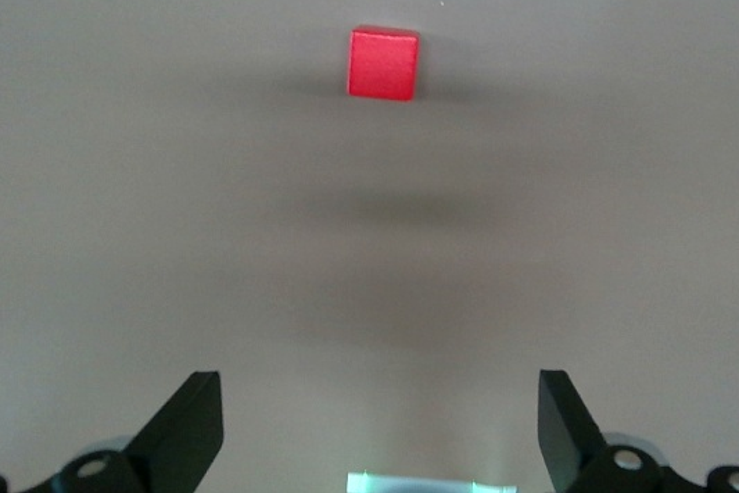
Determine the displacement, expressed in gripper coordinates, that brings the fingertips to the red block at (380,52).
15 mm left, 135 mm up, 243 mm forward
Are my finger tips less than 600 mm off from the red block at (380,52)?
yep
